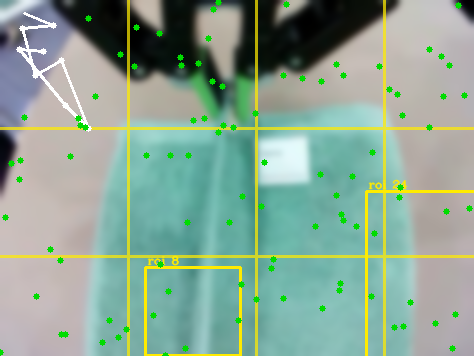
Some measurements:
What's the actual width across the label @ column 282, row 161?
Around 0.032 m.
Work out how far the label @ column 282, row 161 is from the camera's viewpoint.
Around 0.161 m.
